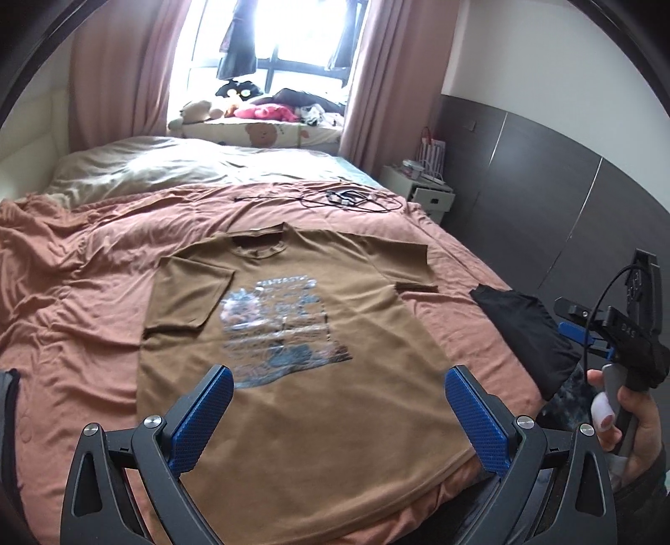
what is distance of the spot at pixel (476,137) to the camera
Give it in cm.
136.6
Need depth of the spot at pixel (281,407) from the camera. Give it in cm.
32.6
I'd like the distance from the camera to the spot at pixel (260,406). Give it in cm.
32.0
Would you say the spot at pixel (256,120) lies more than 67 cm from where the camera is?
yep
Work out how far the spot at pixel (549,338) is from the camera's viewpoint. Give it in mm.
523
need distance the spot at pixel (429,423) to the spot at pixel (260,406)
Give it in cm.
24.7
